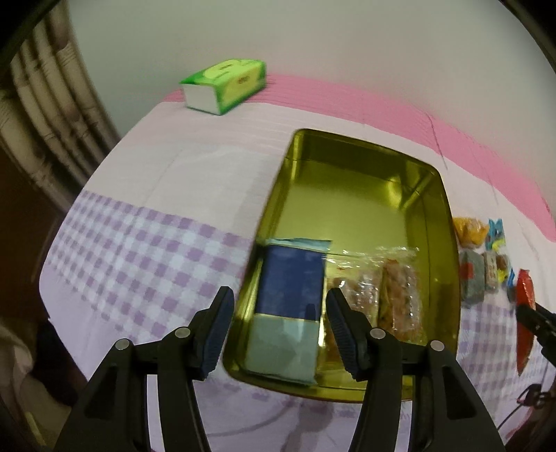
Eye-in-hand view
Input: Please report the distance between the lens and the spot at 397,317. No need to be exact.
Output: 15 cm, roughly.
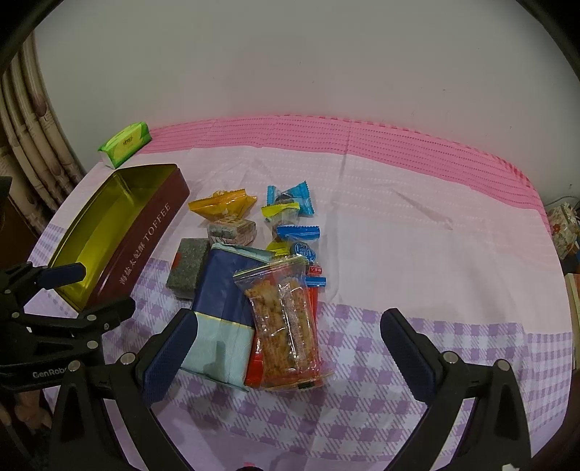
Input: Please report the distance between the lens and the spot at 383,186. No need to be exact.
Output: 28 cm, roughly.
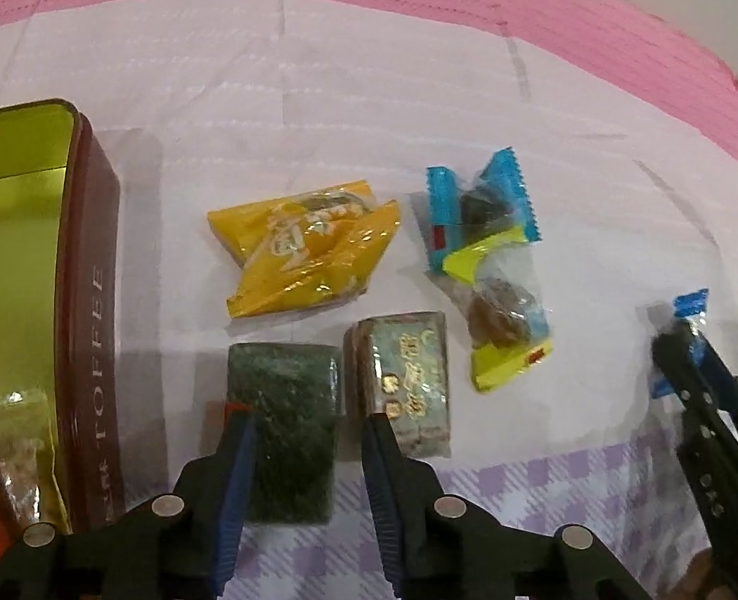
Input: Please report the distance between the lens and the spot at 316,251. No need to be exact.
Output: 13 cm, roughly.
